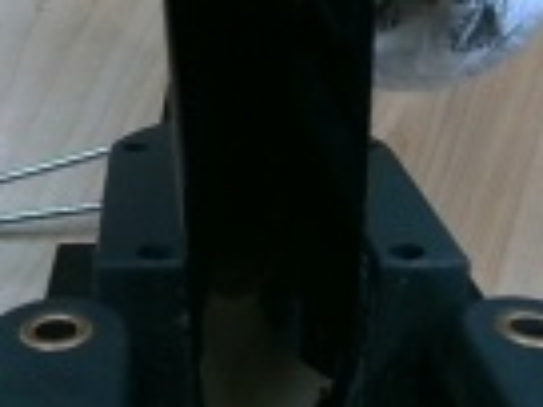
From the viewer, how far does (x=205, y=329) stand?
0.09 metres

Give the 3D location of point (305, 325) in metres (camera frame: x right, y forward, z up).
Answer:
(0.003, 0.088, -0.012)

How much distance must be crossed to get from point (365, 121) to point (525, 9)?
6.6 centimetres

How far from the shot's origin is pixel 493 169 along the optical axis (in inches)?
10.24

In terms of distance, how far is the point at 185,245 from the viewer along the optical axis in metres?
0.09

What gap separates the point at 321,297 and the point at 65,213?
0.14m

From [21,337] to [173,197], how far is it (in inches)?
1.10

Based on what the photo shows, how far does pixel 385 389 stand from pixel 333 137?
0.089 ft

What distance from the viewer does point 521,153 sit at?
0.877 ft

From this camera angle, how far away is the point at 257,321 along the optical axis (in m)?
0.09

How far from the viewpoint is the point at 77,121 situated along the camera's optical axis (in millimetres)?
236

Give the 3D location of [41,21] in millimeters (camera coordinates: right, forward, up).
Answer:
(-69, 256, 55)

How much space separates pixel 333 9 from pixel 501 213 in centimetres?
18.8

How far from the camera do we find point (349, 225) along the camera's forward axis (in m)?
0.08

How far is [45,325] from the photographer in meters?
0.08

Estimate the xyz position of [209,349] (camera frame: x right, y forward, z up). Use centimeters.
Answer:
(-0.7, 9.0, -1.5)

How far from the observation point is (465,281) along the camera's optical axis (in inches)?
3.41
